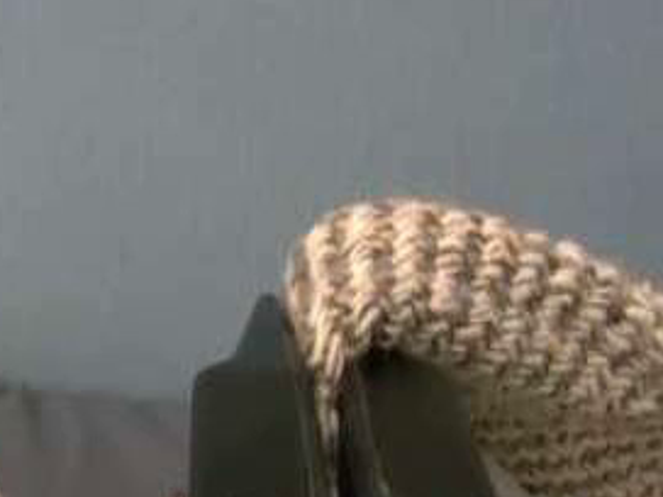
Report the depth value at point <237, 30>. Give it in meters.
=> ~0.453 meters
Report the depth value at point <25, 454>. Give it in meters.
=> ~0.453 meters
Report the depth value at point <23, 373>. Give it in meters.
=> ~0.527 meters
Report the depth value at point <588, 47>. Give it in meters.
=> ~0.458 meters
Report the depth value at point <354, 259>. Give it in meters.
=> ~0.120 meters
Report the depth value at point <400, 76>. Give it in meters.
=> ~0.462 meters
